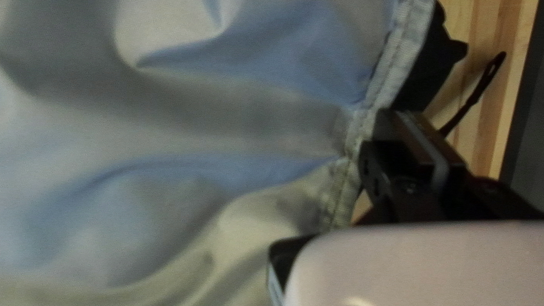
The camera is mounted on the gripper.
How far do you reckon the point at x=346, y=169 is from the point at x=81, y=213 in millimetres?
96

Give the depth of the point at x=349, y=269 relative to the camera. (Unit: millimetres)
83

how far away is the point at x=487, y=122 from the point at x=75, y=72
(Unit: millimetres)
395

Out of the point at x=491, y=231 and the point at x=487, y=122, which one is the farther away?
point at x=487, y=122

Depth-wise, which is further back, the point at x=428, y=278 or the point at x=346, y=169?
point at x=346, y=169

how far away is the point at x=81, y=213 from the camera in this shot
(Unit: millimetres)
134

What is the depth value of the point at x=75, y=72 in millimetres?
117

